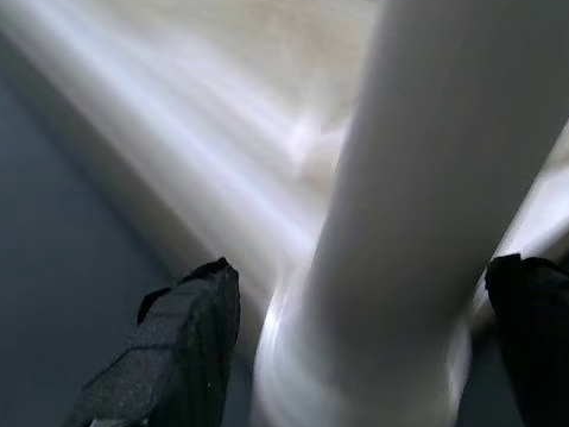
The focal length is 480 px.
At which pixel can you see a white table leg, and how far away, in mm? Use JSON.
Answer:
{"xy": [465, 158], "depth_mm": 69}

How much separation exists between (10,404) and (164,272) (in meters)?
0.065

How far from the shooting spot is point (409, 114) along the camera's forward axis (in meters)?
0.069

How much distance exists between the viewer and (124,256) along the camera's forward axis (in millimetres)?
194

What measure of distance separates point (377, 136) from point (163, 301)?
46mm

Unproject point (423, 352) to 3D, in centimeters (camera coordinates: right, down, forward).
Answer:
(2.9, 2.9, 9.8)

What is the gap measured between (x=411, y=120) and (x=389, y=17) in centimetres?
1.5

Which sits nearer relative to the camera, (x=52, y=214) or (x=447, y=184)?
(x=447, y=184)

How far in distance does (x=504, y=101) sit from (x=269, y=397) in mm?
87

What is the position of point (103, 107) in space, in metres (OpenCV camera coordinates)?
(-0.085, -0.050, 0.231)

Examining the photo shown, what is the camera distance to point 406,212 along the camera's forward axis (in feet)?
0.248

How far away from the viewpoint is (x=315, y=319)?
10.2 centimetres

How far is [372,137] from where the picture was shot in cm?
7.5

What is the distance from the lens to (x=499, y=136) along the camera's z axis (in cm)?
6.7

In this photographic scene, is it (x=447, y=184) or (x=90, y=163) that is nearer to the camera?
(x=447, y=184)

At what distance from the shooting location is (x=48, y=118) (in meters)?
0.270

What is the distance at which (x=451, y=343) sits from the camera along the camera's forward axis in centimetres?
10.2

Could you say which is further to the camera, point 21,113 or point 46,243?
point 21,113
